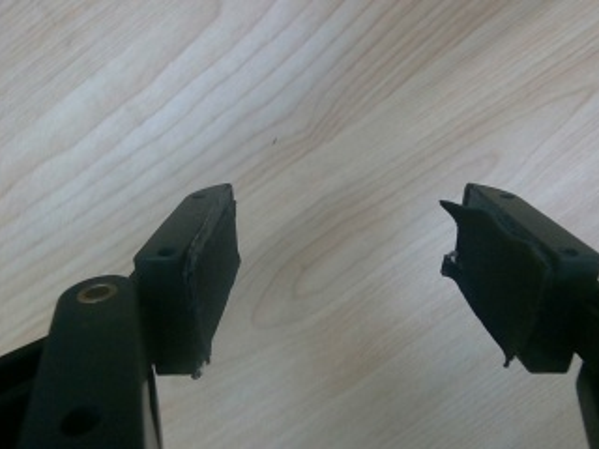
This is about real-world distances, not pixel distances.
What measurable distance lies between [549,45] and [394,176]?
3.34 inches

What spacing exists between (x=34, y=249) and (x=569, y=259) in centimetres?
20.4

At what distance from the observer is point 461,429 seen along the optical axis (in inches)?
6.71

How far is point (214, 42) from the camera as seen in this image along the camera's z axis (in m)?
0.177

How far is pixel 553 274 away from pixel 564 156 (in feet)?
0.389

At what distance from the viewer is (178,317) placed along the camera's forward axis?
79mm

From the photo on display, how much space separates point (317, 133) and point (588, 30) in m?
0.121

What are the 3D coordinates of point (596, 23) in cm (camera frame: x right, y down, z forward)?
(12.4, -8.4, 16.2)

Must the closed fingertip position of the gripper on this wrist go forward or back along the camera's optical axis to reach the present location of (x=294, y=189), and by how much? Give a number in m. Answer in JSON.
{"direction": "forward", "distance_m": 0.068}

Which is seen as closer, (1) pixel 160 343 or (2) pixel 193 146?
(1) pixel 160 343

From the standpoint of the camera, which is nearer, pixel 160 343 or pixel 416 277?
pixel 160 343

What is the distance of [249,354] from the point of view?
17.9 centimetres

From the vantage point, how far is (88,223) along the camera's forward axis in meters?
0.185

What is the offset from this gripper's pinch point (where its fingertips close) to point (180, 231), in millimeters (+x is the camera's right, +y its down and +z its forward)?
(-35, 6, -20)

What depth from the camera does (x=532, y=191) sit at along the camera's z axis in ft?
0.544

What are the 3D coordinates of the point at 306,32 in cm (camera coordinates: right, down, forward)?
(0.3, -8.2, 17.4)

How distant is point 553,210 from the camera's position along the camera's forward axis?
0.165 meters

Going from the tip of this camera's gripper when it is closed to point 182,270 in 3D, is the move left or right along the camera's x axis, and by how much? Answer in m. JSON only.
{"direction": "left", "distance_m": 0.032}

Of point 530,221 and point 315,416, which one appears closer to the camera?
point 530,221

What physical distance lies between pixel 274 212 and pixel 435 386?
0.102m

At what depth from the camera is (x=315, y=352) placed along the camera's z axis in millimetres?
176

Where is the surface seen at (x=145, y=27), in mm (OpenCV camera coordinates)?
(-67, -86, 180)

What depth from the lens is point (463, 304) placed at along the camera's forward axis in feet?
0.556

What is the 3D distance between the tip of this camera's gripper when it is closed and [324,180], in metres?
0.068

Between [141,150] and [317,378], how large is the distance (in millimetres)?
126
